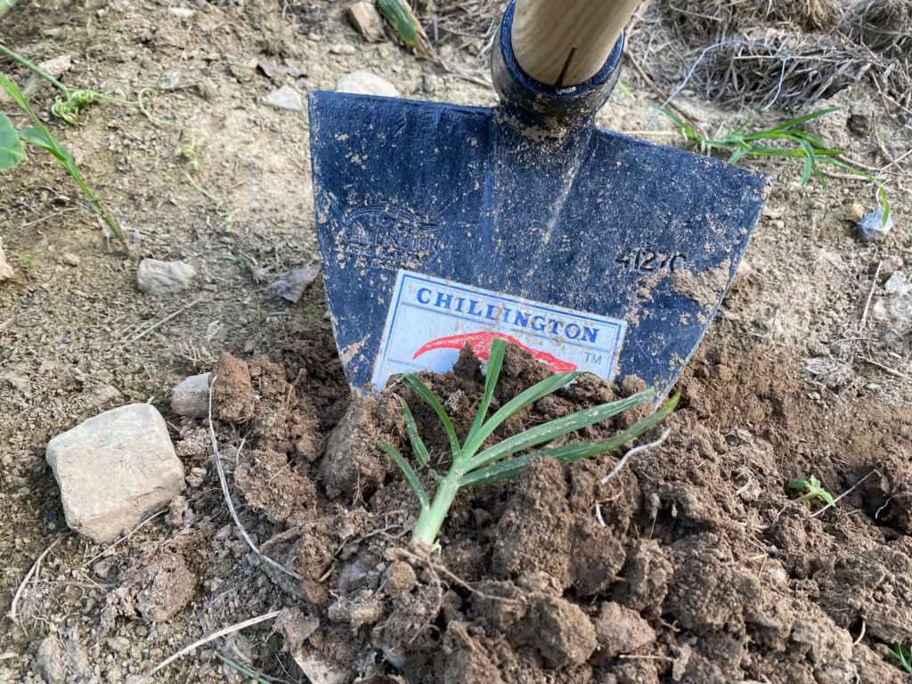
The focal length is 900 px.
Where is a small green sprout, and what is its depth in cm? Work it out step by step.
Pixel: (507, 449)
Endpoints: (403, 470), (677, 396)
Size in the image = √((677 − 403)² + (470 − 396)²) = 284 px
True size ≈ 10.2 cm
Distance = focal length × true size ÷ size in the image = 900 × 10.2 ÷ 284 = 32.3 cm
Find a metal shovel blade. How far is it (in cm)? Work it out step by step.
Pixel: (518, 240)
Endpoints: (317, 218), (736, 265)
Size in the image = √((736 − 317)² + (265 − 218)²) = 422 px
True size ≈ 18.9 cm
Distance = focal length × true size ÷ size in the image = 900 × 18.9 ÷ 422 = 40.3 cm
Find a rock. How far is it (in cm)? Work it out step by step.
Pixel: (114, 469)
Endpoints: (67, 523), (161, 419)
Size in the image = √((161 − 67)² + (523 − 419)²) = 140 px
True size ≈ 5.4 cm
Distance = focal length × true size ÷ size in the image = 900 × 5.4 ÷ 140 = 34.7 cm
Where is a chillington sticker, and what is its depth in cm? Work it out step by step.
Pixel: (485, 321)
Endpoints: (386, 323), (622, 339)
Size in the image = √((622 − 386)² + (339 − 323)²) = 237 px
True size ≈ 10.3 cm
Distance = focal length × true size ÷ size in the image = 900 × 10.3 ÷ 237 = 39.1 cm
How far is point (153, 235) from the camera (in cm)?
45.3
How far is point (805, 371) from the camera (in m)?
0.434
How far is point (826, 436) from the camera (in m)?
0.406
